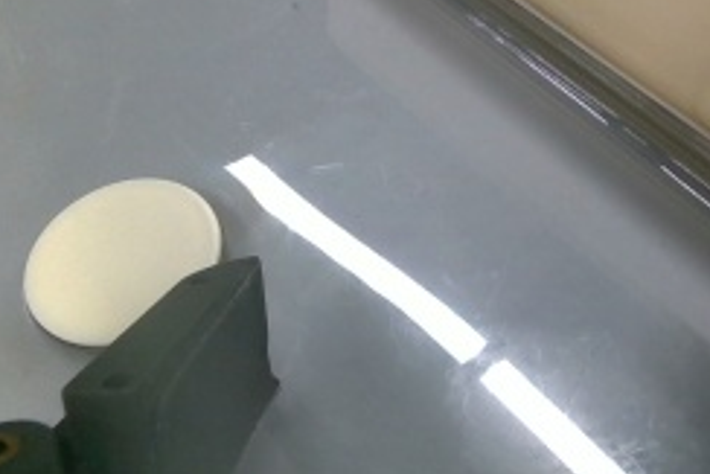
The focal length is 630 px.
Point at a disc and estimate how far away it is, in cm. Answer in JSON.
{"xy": [126, 257], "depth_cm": 11.6}
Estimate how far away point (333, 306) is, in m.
0.114
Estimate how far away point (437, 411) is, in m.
0.104
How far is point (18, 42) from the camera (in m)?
0.151
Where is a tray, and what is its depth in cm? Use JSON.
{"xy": [414, 82], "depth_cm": 14.2}
